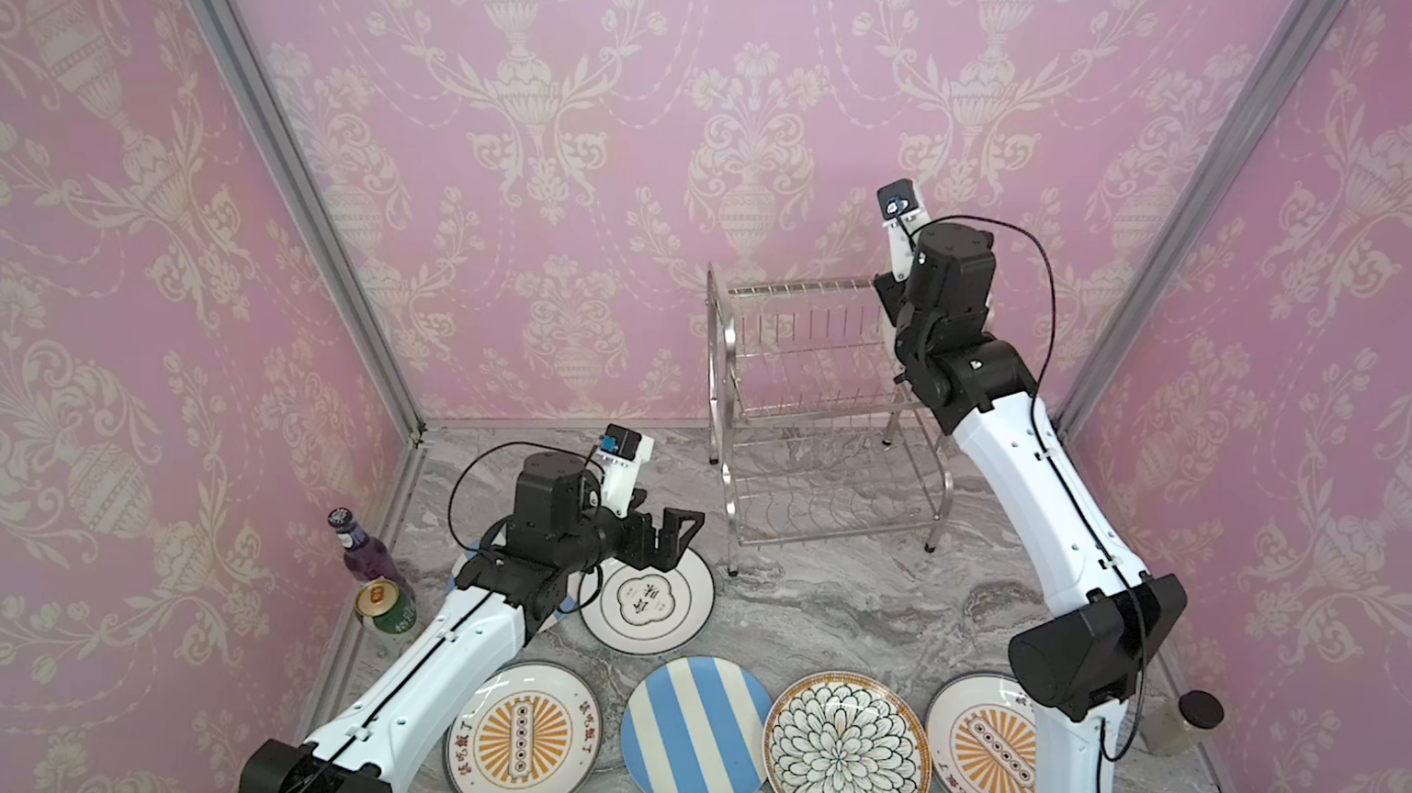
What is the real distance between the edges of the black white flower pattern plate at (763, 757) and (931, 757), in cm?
20.5
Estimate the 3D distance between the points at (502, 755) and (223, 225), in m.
0.717
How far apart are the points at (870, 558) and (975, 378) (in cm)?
52.0
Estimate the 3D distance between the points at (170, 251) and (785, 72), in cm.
71.4
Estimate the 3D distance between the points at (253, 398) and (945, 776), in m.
0.975
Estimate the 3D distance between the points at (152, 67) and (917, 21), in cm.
82.5
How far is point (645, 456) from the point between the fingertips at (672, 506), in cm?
10.8
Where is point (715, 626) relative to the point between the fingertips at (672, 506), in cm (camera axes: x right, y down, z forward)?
5.3, 17.7, 16.2
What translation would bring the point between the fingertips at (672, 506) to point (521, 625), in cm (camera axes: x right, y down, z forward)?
-11.9, 9.6, -23.6
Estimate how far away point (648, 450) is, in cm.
73.1
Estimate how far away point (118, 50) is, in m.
0.654
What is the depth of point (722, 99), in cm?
84.6
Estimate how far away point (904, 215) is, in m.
0.657
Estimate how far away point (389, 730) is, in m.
0.456
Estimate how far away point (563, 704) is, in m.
0.905
